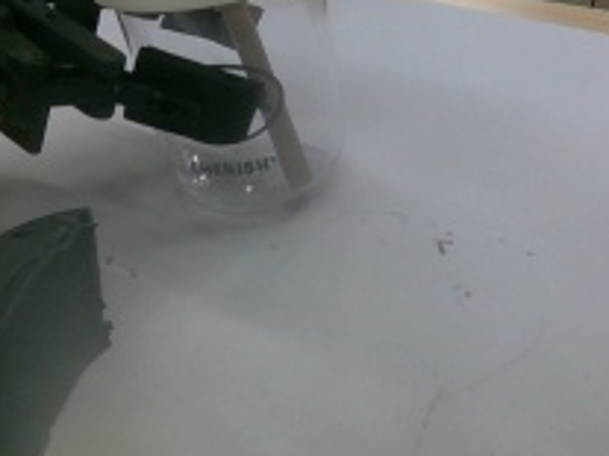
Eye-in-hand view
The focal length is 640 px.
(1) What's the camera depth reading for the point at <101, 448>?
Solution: 17 centimeters
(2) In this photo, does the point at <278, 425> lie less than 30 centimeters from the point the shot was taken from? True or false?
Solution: true
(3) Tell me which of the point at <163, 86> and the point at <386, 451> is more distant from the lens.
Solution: the point at <163, 86>
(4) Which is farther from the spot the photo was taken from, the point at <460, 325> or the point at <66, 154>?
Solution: the point at <66, 154>
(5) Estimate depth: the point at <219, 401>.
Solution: 18 centimeters
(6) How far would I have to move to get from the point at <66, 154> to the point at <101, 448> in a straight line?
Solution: 16 centimeters
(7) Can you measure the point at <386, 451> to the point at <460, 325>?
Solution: 5 centimeters
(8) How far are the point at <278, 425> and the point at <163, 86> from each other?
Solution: 10 centimeters
